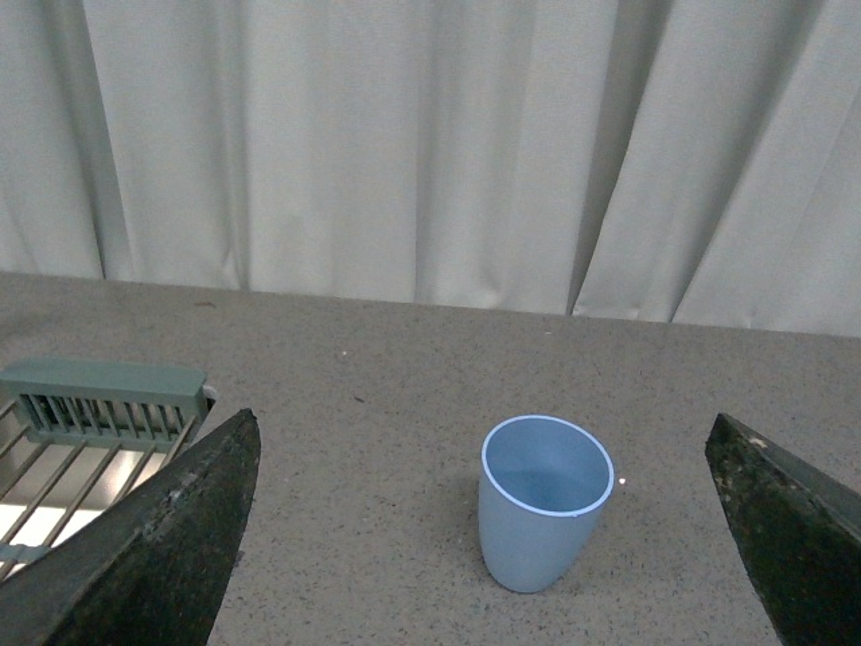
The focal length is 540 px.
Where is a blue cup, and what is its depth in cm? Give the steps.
Location: (548, 477)
Edge pixels: (539, 589), (551, 417)
Span in pixels = √((551 − 539)² + (589 − 417)²) = 172 px
Actual span ≈ 11.3 cm
Depth = focal length × actual span / span in pixels = 540 × 11.3 / 172 = 35.5 cm
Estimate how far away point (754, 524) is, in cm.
8.6
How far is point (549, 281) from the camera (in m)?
0.64
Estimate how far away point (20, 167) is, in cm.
58.9
